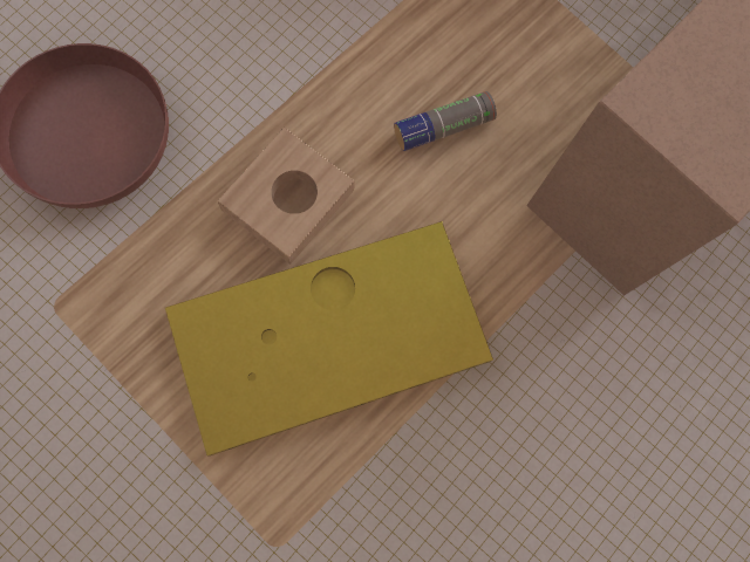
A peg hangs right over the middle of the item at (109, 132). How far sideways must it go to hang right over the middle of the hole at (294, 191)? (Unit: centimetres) 15.3
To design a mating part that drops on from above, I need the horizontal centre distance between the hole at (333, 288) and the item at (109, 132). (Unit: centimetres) 20.5
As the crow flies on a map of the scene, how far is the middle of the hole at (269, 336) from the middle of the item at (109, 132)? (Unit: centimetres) 19.4
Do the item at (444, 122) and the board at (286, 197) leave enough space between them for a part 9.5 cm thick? nope
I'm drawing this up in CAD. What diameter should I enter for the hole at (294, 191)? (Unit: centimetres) 3.1
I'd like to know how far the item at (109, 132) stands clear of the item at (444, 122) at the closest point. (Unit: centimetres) 15.5
